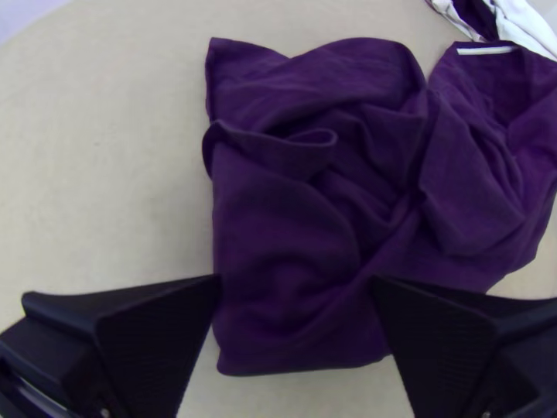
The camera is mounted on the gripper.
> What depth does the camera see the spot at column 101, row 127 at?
Around 6.1in
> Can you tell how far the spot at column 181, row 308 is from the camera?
Around 3.0in
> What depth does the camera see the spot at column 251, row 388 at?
Around 5.4in
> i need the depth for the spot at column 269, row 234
Around 4.4in
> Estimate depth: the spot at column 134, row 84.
Around 6.6in
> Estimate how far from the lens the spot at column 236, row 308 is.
Around 4.4in
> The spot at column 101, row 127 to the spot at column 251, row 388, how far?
Around 7.9in
